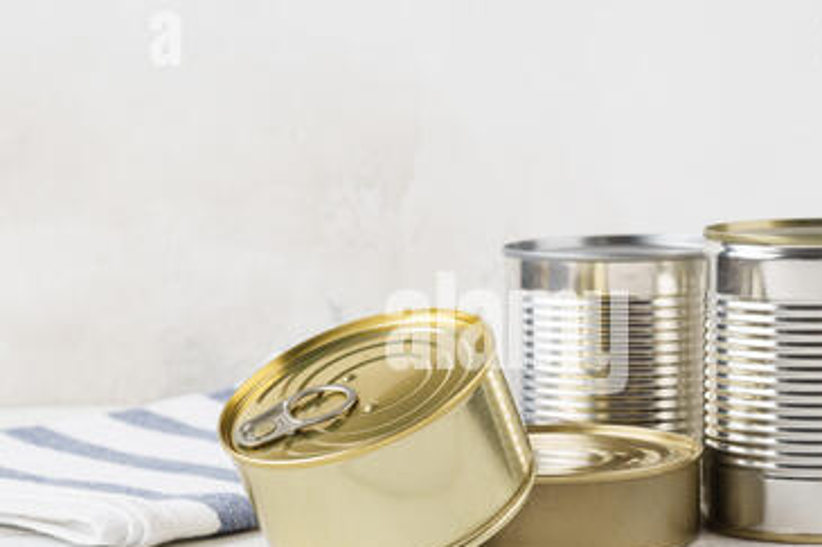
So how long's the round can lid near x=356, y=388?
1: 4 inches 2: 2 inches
1
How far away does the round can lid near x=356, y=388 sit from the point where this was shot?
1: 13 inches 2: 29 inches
2
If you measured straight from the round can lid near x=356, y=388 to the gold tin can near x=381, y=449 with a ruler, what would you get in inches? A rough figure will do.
2 inches
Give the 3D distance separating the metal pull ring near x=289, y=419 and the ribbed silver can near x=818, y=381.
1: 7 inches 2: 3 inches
1
